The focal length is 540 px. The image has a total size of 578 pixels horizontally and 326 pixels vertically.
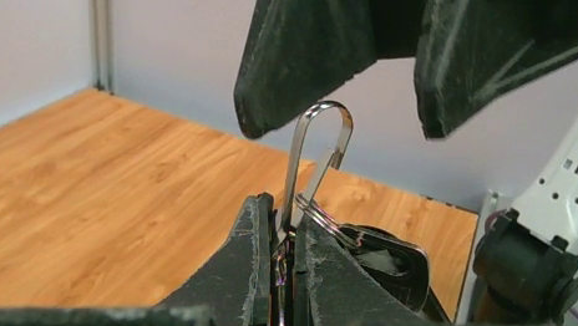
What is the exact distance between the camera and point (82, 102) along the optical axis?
92.8cm

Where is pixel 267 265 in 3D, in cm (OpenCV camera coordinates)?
(-0.4, 1.8, 9.5)

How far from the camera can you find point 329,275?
0.09 meters

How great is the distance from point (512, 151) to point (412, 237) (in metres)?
0.22

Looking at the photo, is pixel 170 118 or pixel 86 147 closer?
pixel 86 147

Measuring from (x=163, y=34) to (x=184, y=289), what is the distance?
0.92 meters

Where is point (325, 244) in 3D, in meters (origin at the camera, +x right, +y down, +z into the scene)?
(0.007, 0.016, 0.106)

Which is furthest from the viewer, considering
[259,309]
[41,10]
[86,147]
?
[41,10]

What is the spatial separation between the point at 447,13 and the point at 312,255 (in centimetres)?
5.4

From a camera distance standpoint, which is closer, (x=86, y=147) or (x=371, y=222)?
(x=371, y=222)

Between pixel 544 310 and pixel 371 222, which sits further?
pixel 371 222

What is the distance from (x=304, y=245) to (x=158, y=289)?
50.7 cm

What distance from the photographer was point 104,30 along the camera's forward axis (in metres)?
0.98

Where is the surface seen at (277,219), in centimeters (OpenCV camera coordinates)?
(-0.3, 1.3, 12.3)

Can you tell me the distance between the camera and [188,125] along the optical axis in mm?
908

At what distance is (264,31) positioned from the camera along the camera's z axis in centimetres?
13.0

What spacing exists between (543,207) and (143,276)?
1.344 feet

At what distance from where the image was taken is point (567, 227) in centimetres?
46.4

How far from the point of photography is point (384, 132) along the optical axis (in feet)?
2.82

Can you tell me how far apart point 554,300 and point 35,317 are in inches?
20.33

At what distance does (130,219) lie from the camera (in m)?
0.67

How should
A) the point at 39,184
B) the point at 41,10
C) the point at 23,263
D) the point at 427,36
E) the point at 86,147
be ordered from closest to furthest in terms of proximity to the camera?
the point at 427,36 → the point at 23,263 → the point at 39,184 → the point at 86,147 → the point at 41,10

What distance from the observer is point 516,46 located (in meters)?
0.13
